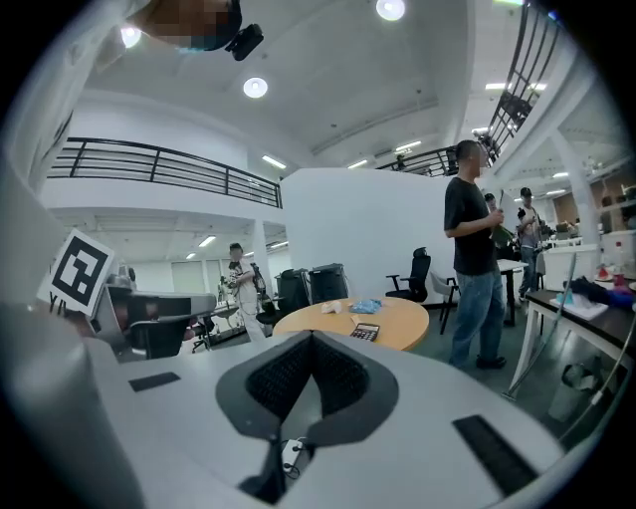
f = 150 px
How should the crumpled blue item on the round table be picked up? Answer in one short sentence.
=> Pinch it gently from above and lift it slowly, keeping clear of the things beside it.
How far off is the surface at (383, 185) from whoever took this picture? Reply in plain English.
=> 2.56 meters, roughly.
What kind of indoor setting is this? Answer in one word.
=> Office
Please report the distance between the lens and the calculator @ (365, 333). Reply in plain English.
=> Its depth is about 0.62 meters.
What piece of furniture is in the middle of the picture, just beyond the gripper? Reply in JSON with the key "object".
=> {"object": "round table"}
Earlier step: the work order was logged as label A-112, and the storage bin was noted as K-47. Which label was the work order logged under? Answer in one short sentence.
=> The work order was logged under label A-112.
